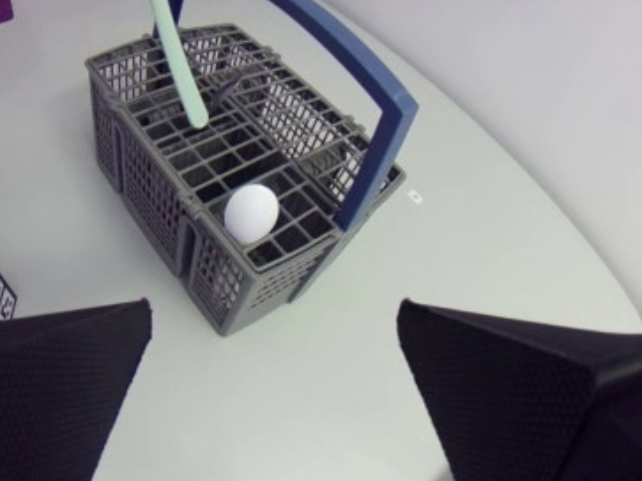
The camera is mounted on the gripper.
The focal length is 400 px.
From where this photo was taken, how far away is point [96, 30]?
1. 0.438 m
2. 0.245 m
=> 1. 0.438 m
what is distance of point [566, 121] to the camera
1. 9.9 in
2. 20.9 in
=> 2. 20.9 in
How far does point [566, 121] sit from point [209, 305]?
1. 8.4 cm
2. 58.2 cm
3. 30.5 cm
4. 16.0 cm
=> 2. 58.2 cm
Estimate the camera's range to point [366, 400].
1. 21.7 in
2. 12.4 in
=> 2. 12.4 in
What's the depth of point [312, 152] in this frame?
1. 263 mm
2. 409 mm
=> 1. 263 mm
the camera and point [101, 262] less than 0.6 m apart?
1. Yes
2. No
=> 1. Yes
